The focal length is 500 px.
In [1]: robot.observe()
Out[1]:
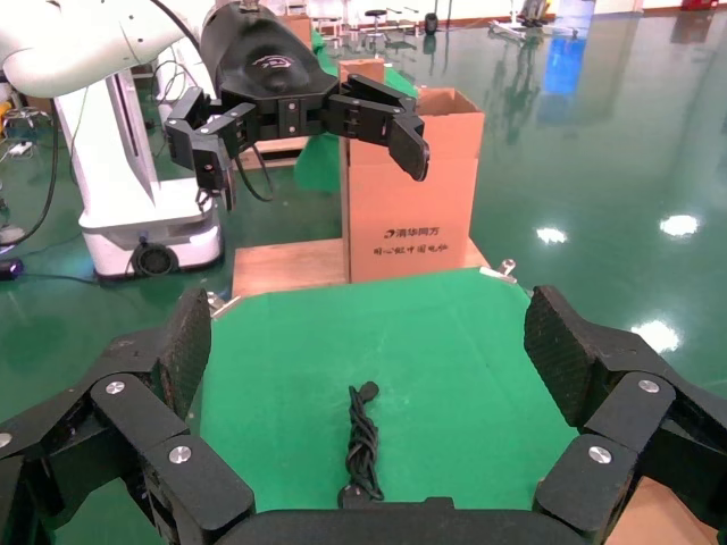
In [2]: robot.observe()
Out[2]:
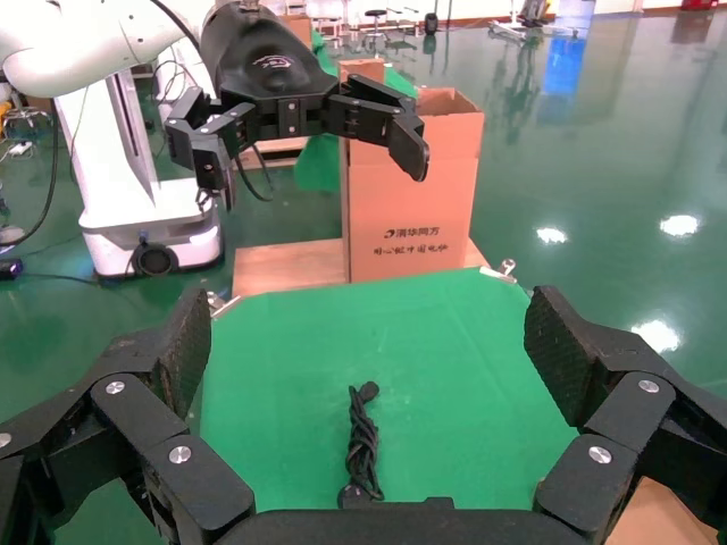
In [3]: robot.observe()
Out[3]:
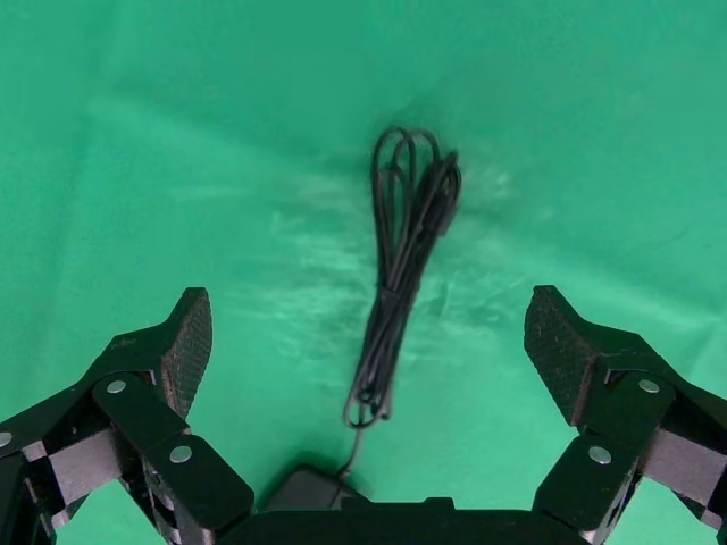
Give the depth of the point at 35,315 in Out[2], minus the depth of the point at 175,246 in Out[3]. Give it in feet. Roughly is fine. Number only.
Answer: 6
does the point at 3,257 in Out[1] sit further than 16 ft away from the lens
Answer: no
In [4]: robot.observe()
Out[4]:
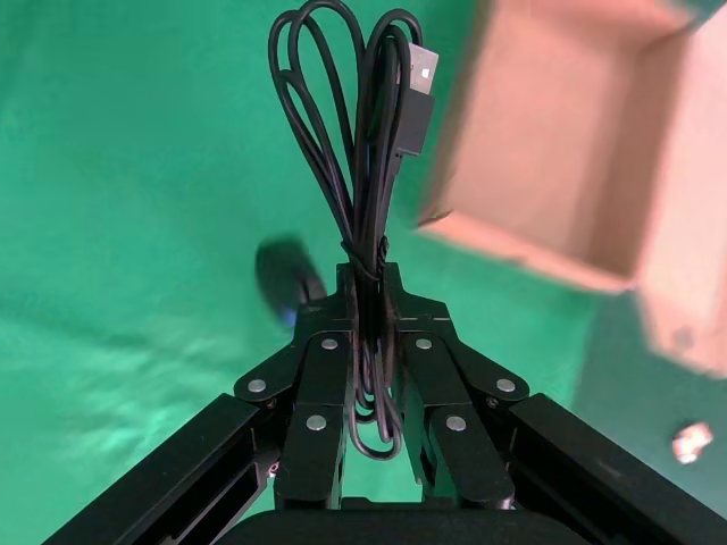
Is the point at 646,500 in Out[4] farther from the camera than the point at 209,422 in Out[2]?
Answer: no
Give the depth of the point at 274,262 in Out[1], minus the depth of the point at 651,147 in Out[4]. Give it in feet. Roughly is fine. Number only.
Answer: 6
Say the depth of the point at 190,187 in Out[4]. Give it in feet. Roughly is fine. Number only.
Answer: 1
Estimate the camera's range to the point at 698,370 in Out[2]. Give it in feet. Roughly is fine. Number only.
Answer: 5
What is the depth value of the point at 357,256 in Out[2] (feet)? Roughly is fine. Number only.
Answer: 6
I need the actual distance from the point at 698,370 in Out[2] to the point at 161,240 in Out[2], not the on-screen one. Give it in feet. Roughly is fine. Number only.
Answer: 7
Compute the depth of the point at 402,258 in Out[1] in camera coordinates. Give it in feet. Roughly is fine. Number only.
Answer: 6
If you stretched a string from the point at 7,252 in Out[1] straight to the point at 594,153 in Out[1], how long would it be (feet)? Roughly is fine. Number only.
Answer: 11
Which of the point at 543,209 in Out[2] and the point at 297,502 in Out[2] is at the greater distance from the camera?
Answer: point at 543,209 in Out[2]
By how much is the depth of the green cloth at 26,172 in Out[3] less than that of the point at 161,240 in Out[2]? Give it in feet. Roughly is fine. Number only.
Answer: 7
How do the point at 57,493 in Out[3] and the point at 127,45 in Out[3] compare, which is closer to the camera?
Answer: point at 57,493 in Out[3]
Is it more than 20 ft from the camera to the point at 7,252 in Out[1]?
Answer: no
